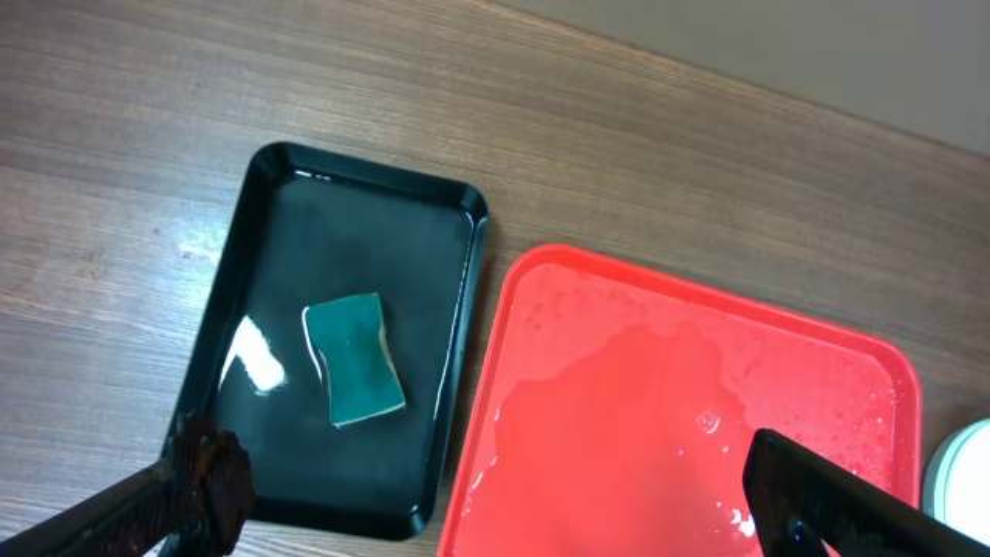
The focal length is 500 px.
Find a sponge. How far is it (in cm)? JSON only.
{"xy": [342, 322], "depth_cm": 36.7}
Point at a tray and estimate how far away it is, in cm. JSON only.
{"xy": [351, 226], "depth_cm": 41.5}
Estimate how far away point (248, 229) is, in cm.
38.6
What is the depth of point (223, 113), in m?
0.421
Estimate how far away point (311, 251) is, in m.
0.406
